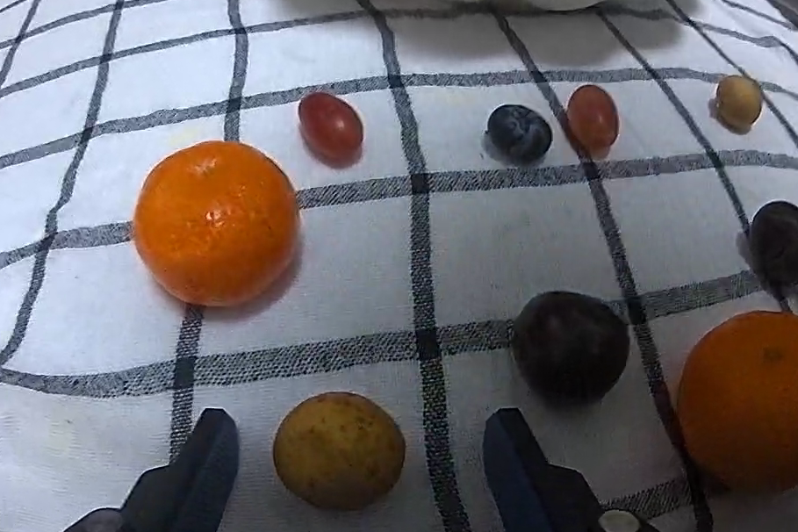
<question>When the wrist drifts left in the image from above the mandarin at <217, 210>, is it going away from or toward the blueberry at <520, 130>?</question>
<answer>away from</answer>
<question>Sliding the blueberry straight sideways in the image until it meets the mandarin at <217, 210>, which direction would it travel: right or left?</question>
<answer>left</answer>
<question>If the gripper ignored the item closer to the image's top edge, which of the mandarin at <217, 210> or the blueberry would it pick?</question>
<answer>the mandarin</answer>
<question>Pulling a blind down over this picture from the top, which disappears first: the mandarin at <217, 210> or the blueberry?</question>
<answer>the blueberry</answer>
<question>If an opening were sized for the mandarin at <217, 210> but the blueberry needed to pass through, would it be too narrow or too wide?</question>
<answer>too wide</answer>
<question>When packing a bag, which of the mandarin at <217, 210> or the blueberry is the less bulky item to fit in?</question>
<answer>the blueberry</answer>
